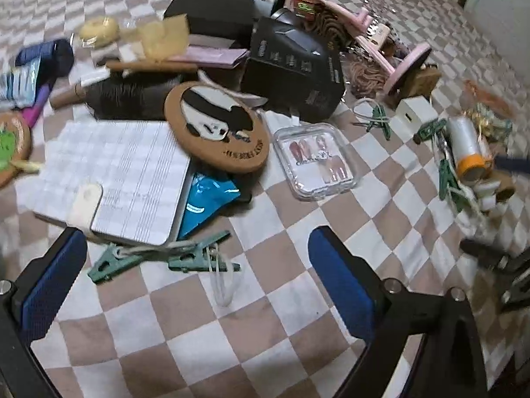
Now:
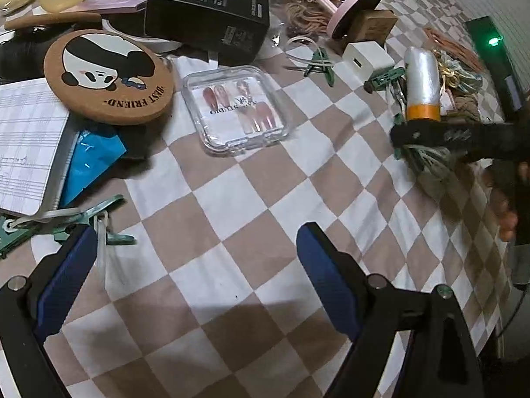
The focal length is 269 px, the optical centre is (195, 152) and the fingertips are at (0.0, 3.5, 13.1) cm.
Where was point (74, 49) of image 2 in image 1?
[190, 101]
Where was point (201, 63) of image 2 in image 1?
[285, 118]
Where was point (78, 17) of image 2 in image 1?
[178, 67]
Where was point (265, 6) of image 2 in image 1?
[340, 71]
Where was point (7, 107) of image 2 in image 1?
[116, 144]
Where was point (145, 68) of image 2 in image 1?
[246, 122]
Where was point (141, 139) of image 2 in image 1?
[247, 184]
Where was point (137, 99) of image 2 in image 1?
[246, 151]
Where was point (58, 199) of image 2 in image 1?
[177, 232]
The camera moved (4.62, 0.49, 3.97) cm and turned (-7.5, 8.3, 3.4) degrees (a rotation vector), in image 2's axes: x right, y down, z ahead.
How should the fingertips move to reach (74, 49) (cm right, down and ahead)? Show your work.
Match in image 1: (190, 101)
Lens distortion: too large to triangulate
Estimated depth ≈ 16.6 cm
Right of the camera ≈ -8.5 cm
Down from the camera ≈ -7.3 cm
From the fingertips = (right, down, depth) - fingertips = (-8.5, -7.3, 16.6) - (0.0, 3.5, 13.1) = (-8.5, -10.8, 3.5) cm
Would closing now pinch that exact spot? no
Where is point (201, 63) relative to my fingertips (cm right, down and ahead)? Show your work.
Match in image 1: (285, 118)
Lens distortion: too large to triangulate
Estimated depth ≈ 23.3 cm
Right of the camera ≈ 0.5 cm
Down from the camera ≈ -8.1 cm
From the fingertips = (right, down, depth) - fingertips = (0.5, -8.1, 23.3) - (0.0, 3.5, 13.1) = (0.5, -11.6, 10.2) cm
Would closing now pinch that exact spot? no
